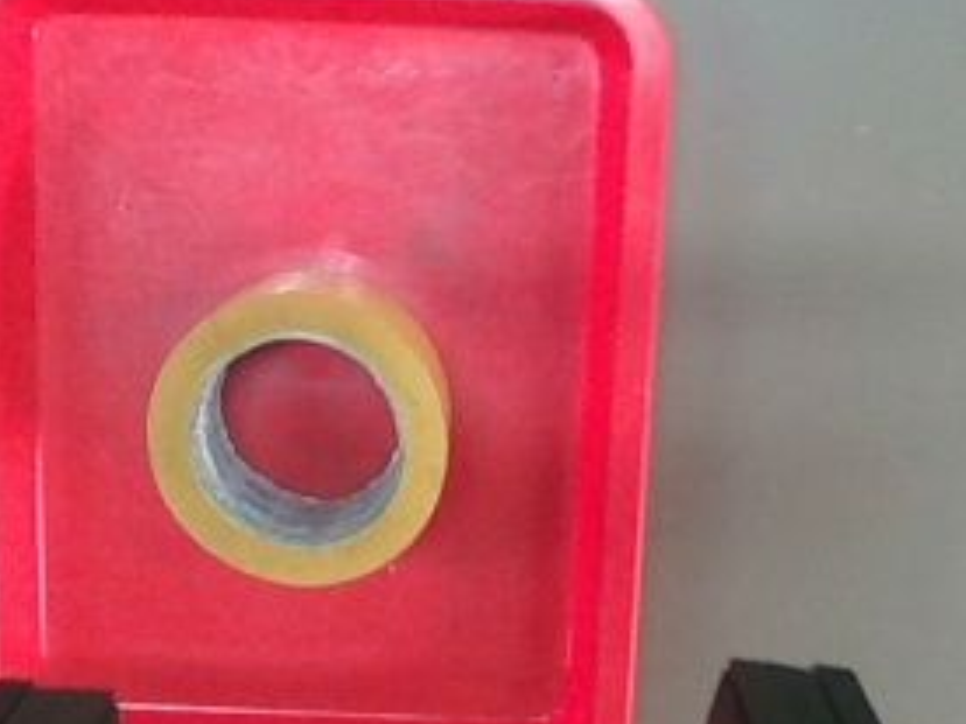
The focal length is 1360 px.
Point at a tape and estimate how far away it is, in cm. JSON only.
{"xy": [281, 536], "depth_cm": 51.1}
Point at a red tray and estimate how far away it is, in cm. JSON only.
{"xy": [183, 127], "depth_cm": 52.7}
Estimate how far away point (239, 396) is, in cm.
54.7
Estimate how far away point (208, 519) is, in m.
0.51
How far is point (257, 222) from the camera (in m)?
0.54
